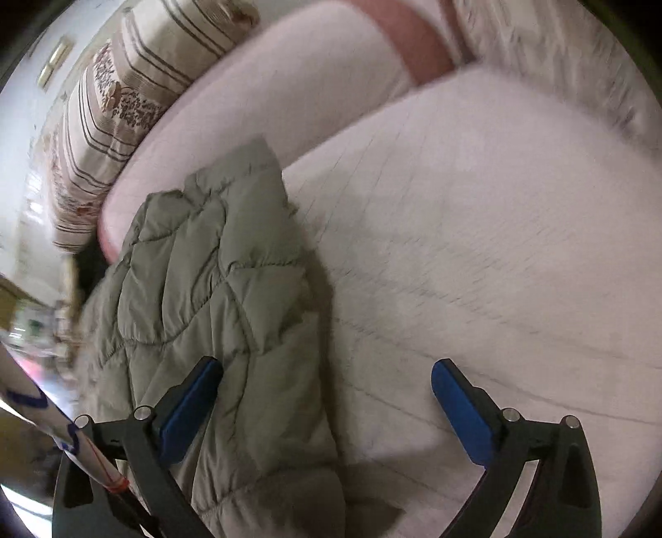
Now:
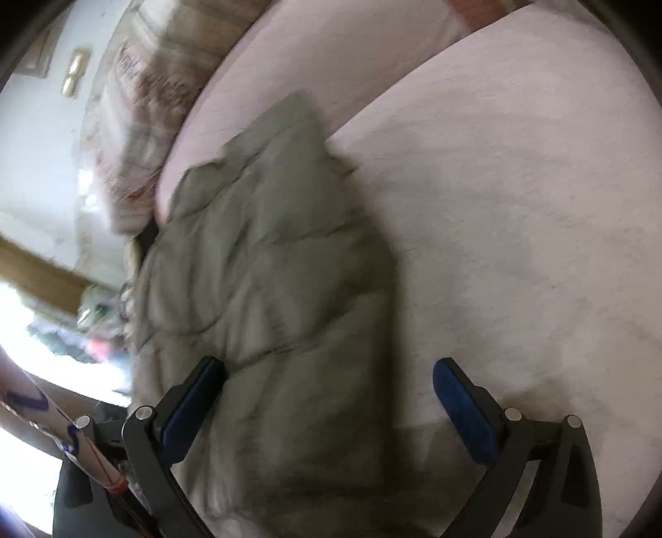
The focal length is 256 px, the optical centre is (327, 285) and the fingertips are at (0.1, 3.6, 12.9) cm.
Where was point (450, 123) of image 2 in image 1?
[381, 174]
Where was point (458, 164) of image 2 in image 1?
[383, 210]
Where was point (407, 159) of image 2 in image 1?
[341, 205]
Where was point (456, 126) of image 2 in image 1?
[386, 177]
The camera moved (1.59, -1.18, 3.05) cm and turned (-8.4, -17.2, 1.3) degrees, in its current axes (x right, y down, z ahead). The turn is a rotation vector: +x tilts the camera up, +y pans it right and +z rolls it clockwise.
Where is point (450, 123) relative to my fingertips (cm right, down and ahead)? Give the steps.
In image 1: (381, 174)
Lens distortion: too large to triangulate
Depth ≈ 15.3 cm
Right of the camera ≈ 9.6 cm
Down from the camera ≈ -12.6 cm
From the fingertips = (right, down, depth) - fingertips = (9.6, -12.6, 15.3) - (0.1, 3.6, 12.9) = (9.5, -16.2, 2.4) cm
Between the fingers? no
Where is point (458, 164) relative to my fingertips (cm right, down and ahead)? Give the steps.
In image 1: (383, 210)
Lens distortion: too large to triangulate
Depth ≈ 13.8 cm
Right of the camera ≈ 8.6 cm
Down from the camera ≈ -8.0 cm
From the fingertips = (right, down, depth) - fingertips = (8.6, -8.0, 13.8) - (0.1, 3.6, 12.9) = (8.5, -11.6, 0.9) cm
Between the fingers? no
